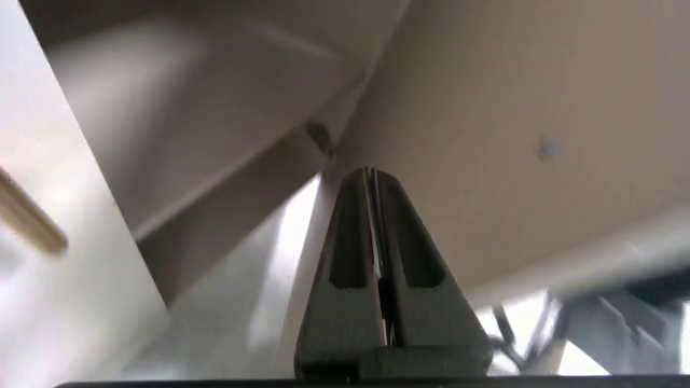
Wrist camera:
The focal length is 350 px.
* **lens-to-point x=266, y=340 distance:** 67.0 cm.
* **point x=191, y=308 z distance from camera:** 63.7 cm.
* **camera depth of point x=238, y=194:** 66.2 cm.
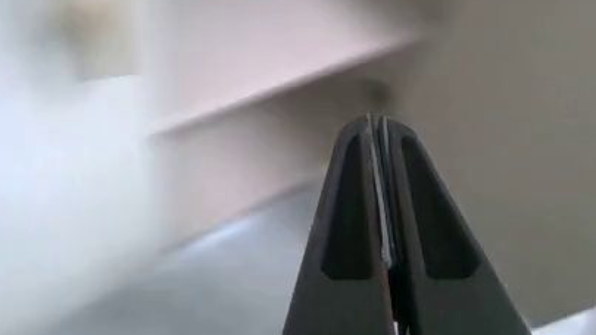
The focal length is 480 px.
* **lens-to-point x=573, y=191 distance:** 57.0 cm.
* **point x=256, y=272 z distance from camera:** 77.2 cm.
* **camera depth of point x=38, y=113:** 31.6 cm.
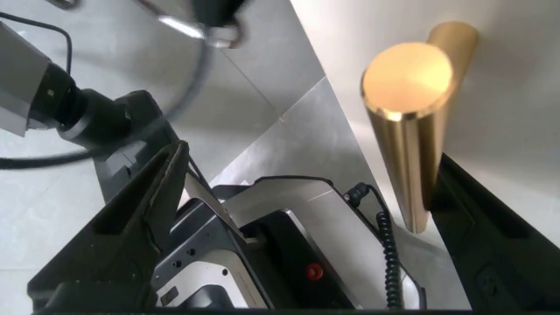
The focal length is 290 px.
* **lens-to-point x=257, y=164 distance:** 91.6 cm.
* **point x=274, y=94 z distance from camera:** 77.8 cm.
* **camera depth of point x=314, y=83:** 80.8 cm.
